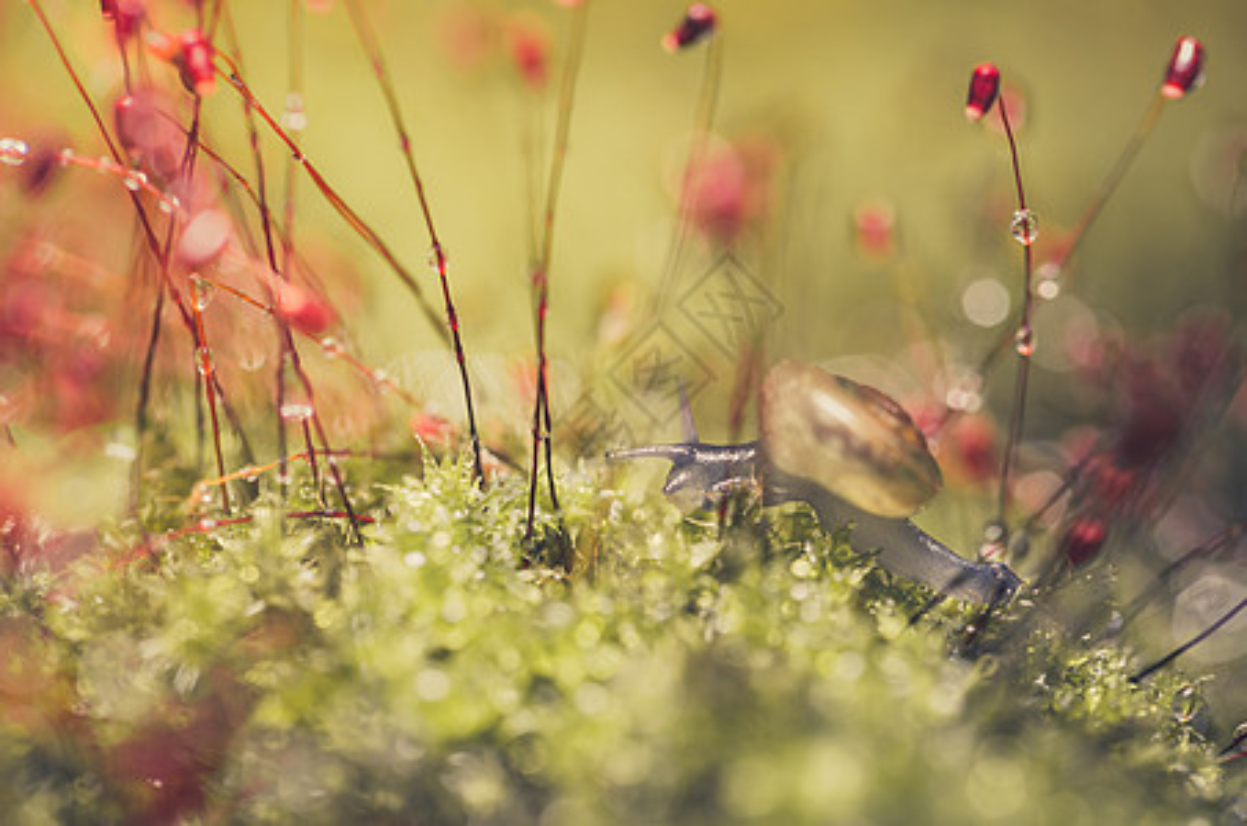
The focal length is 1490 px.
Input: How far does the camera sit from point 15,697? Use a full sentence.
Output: The range from the camera to point 15,697 is 5.5 centimeters.
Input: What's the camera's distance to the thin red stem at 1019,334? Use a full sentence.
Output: Along the camera's viewing axis, the thin red stem at 1019,334 is 6.2 centimeters out.
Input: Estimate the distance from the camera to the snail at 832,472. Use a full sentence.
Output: From the viewpoint of this photo, the snail at 832,472 is 5.8 centimeters away.
